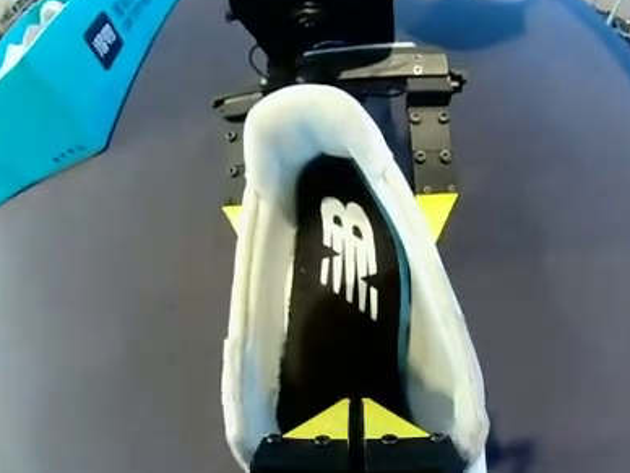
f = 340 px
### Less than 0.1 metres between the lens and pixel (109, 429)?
No.

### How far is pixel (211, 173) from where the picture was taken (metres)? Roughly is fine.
It's about 0.25 metres away.

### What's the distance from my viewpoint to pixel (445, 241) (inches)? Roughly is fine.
Roughly 8 inches from the viewpoint.

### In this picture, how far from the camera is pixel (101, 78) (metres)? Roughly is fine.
0.28 metres, roughly.

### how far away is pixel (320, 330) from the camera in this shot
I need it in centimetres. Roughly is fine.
Estimated at 12 centimetres.

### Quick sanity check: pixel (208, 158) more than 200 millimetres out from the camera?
Yes.

